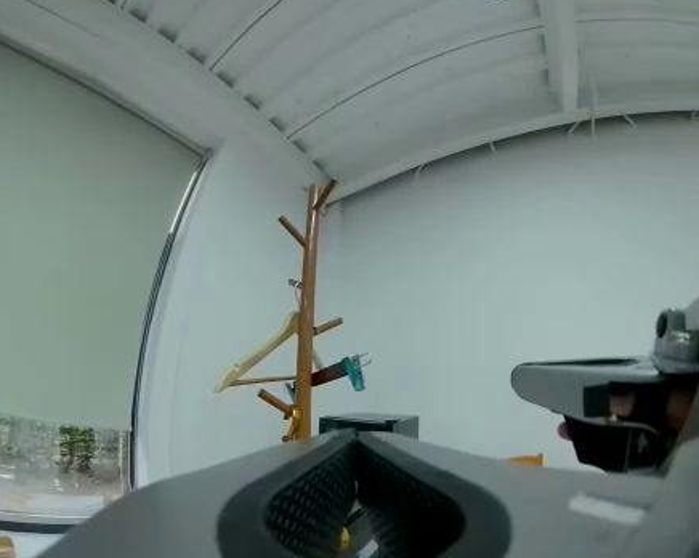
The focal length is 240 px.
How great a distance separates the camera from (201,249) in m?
1.102

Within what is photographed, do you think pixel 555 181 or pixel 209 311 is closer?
pixel 209 311

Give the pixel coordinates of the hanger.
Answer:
[257, 358]

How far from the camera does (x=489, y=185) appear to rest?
1.466 metres

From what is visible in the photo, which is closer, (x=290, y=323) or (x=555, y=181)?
(x=290, y=323)

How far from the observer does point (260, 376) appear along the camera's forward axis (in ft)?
3.919

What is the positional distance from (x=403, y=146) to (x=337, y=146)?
1.671 feet

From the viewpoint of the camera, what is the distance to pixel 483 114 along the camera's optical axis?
4.783ft

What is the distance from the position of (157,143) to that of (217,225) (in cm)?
69.0

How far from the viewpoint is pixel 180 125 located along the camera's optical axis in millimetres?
1238

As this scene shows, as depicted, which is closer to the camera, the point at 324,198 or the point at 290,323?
the point at 290,323

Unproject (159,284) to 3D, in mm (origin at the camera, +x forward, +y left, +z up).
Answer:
(1058, 975, -3)

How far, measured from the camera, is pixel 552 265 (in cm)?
109.1

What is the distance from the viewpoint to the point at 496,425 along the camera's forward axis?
0.946 meters

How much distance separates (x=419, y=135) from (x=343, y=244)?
3.365 ft

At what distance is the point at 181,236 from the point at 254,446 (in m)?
1.154

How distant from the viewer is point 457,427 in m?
1.037

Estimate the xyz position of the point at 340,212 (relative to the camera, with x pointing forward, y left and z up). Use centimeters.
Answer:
(210.9, 7.6, 58.5)
